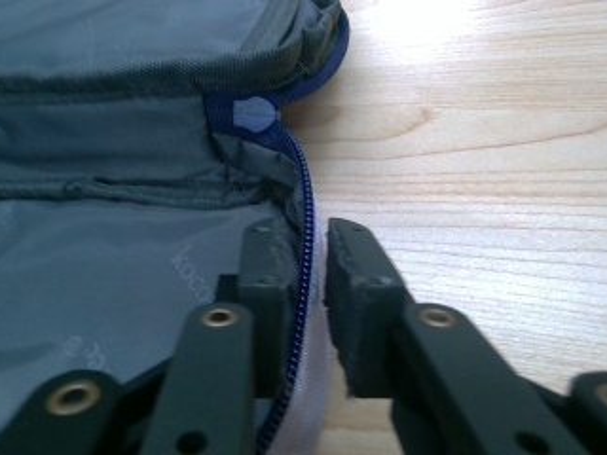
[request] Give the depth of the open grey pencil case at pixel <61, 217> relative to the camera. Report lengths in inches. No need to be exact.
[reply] Roughly 6 inches.
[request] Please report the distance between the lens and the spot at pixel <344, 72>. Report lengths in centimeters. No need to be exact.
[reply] Roughly 17 centimeters.
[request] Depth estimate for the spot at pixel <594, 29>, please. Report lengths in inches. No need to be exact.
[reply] Roughly 6 inches.
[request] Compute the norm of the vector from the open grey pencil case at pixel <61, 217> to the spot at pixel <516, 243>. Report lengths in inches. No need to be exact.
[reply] Roughly 7 inches.
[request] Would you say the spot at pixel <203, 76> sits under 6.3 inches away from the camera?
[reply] Yes.
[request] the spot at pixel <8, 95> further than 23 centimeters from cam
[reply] No.
